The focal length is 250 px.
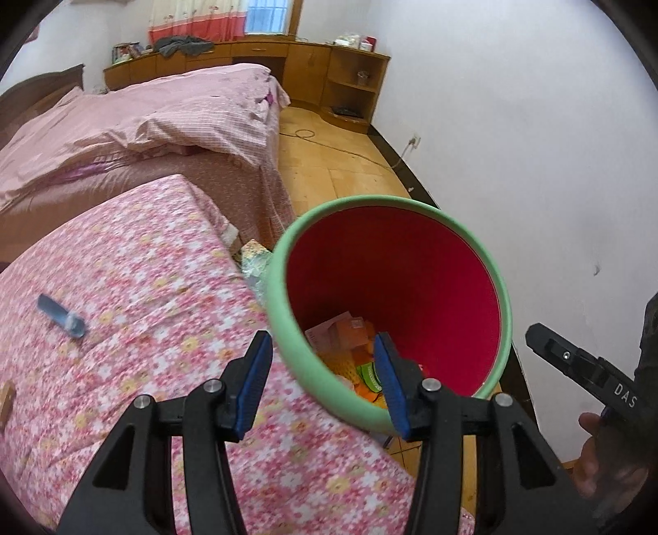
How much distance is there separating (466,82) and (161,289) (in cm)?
142.3

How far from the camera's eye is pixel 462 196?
1.03 metres

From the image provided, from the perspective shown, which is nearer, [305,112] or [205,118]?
[205,118]

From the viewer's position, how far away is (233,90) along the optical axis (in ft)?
2.49

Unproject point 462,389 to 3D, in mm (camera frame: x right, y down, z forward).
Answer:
(139, 120, 211)

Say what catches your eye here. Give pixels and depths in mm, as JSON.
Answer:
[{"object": "bin", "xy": [284, 296], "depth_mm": 170}, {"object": "bed", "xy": [144, 124], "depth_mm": 439}, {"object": "wooden cabinet", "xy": [329, 78], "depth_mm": 1876}, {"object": "table", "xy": [144, 288], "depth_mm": 176}]

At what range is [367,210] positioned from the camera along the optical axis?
0.28 metres

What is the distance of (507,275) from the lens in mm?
798

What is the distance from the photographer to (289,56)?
1910 millimetres

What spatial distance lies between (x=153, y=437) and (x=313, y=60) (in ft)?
9.41

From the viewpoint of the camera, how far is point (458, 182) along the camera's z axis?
1.05m

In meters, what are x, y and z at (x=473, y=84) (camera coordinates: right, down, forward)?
(0.702, -0.894, 0.800)

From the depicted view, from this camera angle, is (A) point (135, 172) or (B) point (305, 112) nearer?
(A) point (135, 172)

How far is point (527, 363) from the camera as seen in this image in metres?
0.66

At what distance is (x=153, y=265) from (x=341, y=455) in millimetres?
216

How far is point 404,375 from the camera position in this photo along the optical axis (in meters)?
0.08

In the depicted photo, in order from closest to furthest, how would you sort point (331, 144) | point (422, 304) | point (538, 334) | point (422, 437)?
point (422, 437) → point (538, 334) → point (422, 304) → point (331, 144)

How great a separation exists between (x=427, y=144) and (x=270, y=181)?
109.2cm
